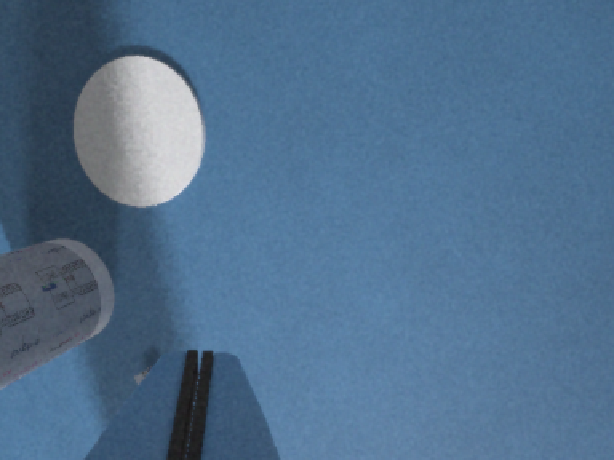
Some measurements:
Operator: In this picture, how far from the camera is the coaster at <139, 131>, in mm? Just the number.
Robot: 319
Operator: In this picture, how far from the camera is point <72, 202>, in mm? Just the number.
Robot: 343
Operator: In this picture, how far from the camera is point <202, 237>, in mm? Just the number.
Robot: 325
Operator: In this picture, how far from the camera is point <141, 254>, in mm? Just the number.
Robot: 337
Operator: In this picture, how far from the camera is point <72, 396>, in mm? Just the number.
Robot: 369
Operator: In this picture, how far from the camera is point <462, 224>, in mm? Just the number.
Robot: 290
